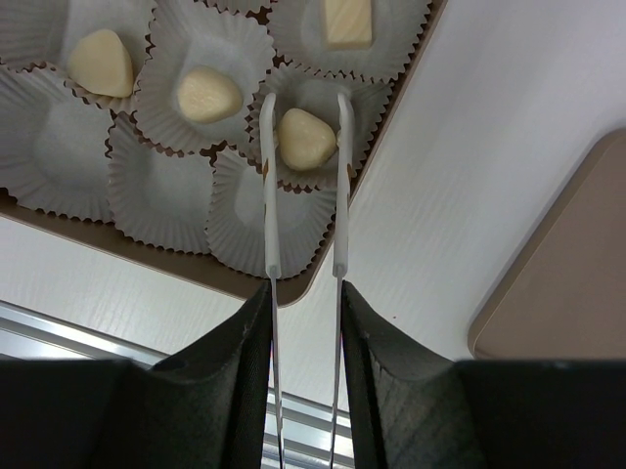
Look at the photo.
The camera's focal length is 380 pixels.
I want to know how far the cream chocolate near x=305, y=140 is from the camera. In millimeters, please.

198 mm.

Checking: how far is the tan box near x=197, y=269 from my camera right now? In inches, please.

8.2 in.

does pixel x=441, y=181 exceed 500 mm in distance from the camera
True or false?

False.

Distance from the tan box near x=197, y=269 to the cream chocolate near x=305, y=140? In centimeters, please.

9.1 cm.

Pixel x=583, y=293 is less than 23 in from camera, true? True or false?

True.

